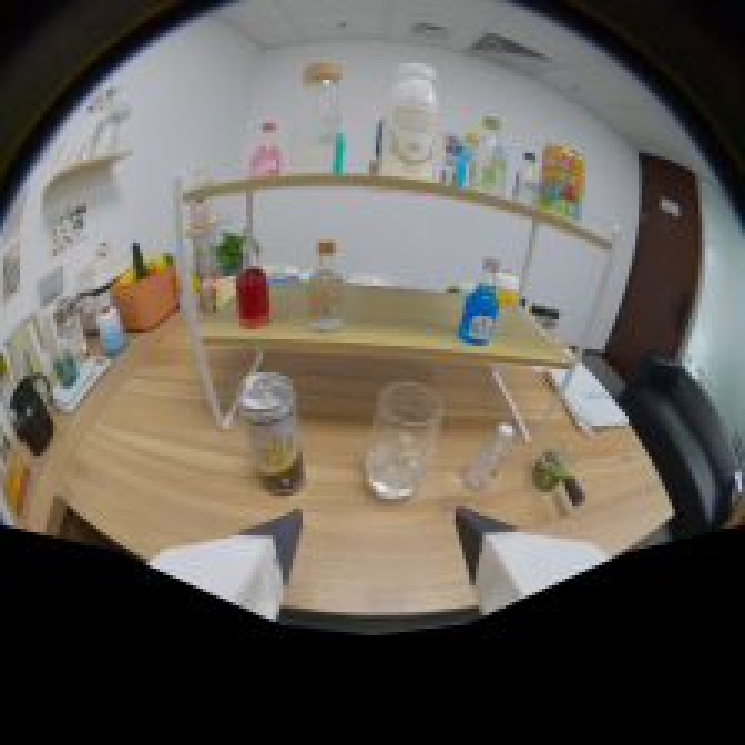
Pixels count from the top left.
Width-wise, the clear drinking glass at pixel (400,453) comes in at 56 mm.
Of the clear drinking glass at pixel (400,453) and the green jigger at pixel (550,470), the clear drinking glass is taller.
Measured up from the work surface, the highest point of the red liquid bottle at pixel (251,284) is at 247 mm.
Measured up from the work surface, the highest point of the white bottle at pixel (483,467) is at 99 mm.
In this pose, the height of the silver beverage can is 143 mm.
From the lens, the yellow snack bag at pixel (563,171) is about 193 mm away.
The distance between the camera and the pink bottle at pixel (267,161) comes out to 280 mm.
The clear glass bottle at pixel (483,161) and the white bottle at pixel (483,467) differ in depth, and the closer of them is the clear glass bottle.
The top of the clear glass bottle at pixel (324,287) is 254 mm above the work surface.
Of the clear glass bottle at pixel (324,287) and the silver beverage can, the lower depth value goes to the silver beverage can.
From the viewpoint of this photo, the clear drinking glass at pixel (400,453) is 263 mm away.
